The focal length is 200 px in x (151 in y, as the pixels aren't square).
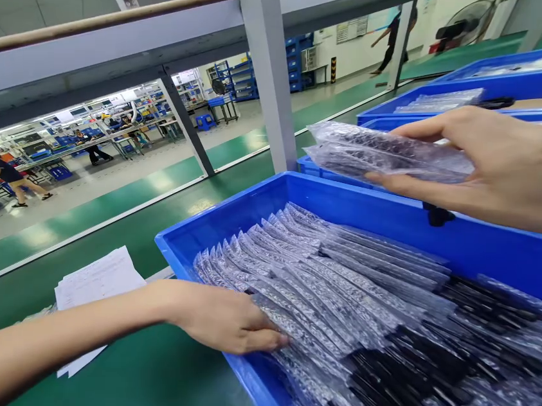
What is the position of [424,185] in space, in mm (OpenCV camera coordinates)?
(111, -20, 214)

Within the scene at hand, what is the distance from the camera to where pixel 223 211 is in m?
0.428

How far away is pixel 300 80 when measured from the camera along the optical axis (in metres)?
6.323

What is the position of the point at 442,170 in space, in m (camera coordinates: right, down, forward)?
(0.122, -0.034, 0.214)

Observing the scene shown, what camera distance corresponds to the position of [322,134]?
0.636ft

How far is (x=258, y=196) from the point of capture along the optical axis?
1.568ft

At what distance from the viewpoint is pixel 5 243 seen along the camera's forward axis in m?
0.784

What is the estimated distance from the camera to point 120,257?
493 mm

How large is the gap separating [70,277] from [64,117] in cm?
589.1

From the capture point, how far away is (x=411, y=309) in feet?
1.117

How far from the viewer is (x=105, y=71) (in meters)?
0.379

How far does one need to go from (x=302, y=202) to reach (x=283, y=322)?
1.034ft

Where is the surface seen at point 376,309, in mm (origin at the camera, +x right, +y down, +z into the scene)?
(123, 182, 337)

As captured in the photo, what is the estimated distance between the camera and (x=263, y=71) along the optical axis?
0.370 meters
